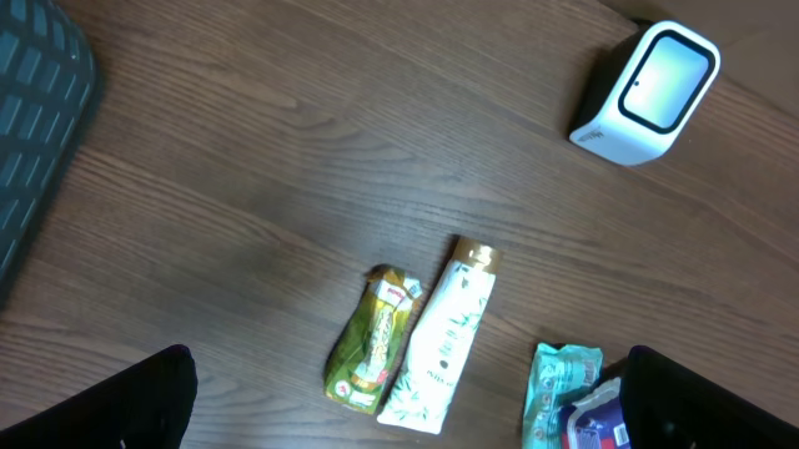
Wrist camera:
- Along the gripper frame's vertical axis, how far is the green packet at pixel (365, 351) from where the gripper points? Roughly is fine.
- down: 8 inches
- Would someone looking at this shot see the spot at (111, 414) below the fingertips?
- yes
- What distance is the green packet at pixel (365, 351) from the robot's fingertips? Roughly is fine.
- 12 inches
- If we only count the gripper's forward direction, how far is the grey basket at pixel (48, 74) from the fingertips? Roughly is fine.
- 9 inches
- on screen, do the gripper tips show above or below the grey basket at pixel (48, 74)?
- below
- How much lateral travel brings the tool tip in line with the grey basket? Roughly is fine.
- left: 10 inches
